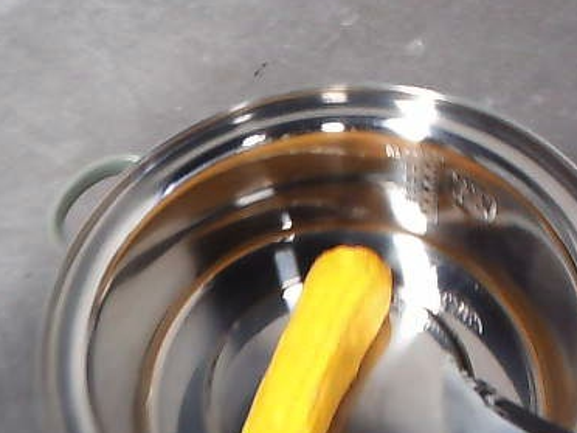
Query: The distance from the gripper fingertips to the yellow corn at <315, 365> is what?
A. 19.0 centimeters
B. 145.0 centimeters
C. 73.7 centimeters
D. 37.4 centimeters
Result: A.
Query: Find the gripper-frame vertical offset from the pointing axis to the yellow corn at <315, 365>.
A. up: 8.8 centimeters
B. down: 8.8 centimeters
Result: B.
